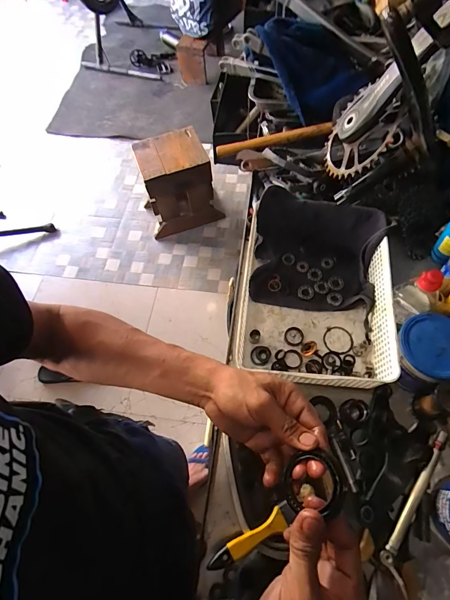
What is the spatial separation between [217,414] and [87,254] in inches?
62.55

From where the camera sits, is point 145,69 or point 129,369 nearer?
point 129,369

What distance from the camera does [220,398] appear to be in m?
0.341

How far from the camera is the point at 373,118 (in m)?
0.419

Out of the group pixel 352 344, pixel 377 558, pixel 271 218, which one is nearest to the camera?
pixel 377 558

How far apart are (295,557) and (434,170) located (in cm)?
73.2

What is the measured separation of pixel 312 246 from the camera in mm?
676

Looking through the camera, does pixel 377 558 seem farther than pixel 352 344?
No

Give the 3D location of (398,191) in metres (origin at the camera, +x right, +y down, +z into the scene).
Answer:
(0.349, -0.217, 0.655)

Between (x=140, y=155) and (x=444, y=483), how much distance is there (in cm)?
150.7

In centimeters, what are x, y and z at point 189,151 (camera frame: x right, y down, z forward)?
(-15.6, -65.6, 146.8)

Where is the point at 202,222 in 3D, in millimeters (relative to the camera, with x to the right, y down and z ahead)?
(-118, -408, 1753)

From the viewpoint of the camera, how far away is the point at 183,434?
132.7 centimetres

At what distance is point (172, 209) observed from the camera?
1.651m

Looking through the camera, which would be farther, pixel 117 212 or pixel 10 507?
pixel 117 212

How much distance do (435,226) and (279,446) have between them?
557 millimetres

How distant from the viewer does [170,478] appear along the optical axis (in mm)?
550

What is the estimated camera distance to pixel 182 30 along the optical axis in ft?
7.350

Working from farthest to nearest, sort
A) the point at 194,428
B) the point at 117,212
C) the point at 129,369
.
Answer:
the point at 117,212, the point at 194,428, the point at 129,369

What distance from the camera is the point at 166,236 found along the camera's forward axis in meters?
1.737

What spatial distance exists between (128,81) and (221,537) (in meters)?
2.721

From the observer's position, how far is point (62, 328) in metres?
0.389

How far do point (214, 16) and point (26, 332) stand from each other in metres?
2.414
